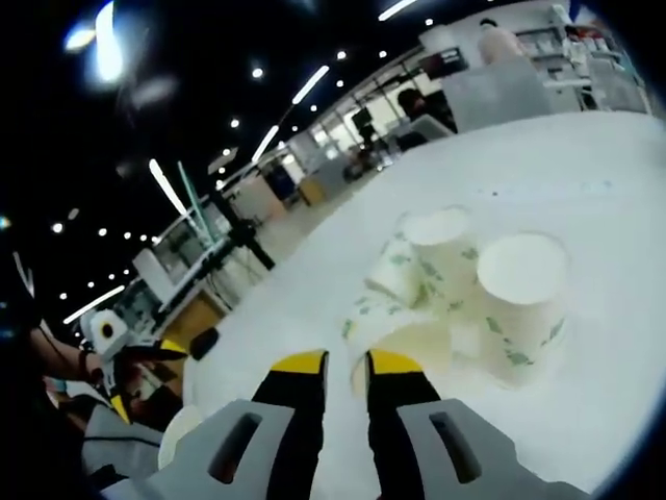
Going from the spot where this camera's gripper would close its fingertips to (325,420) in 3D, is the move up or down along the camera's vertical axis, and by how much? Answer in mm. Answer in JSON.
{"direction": "down", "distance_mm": 89}

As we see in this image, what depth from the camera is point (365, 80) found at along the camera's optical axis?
4222 mm

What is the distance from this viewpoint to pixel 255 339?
0.335 metres

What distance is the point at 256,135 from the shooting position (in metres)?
4.664

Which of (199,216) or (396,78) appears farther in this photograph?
(396,78)

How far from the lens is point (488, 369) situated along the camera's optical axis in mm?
115

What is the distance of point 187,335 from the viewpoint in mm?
1463

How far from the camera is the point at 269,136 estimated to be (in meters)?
4.921

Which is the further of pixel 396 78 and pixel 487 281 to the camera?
pixel 396 78

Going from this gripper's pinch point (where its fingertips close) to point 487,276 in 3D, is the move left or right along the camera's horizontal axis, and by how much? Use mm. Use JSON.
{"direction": "right", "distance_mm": 55}

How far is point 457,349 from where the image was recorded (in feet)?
0.478

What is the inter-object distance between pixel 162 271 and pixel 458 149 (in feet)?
20.723

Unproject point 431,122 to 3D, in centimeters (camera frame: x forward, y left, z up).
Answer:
(149.6, -71.8, 108.7)

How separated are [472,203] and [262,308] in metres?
0.429

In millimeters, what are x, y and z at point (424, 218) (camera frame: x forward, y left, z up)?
(167, -63, 28)

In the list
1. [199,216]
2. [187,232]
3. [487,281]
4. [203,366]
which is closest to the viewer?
[487,281]

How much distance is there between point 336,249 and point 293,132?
5761 millimetres

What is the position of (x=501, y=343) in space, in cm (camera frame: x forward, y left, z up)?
(8.7, -8.2, -4.7)

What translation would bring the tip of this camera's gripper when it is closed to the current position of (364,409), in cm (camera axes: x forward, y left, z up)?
(1.7, -0.5, -7.0)

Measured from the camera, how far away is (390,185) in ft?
2.015

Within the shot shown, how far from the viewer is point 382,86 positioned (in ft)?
13.642

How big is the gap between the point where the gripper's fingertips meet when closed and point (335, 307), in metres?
0.162

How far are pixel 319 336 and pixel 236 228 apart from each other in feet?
1.736

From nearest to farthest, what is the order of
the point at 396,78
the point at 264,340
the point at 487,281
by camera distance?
1. the point at 487,281
2. the point at 264,340
3. the point at 396,78

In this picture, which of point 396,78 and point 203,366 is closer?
point 203,366

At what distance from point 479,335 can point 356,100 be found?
5.941 m

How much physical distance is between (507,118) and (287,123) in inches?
222.64
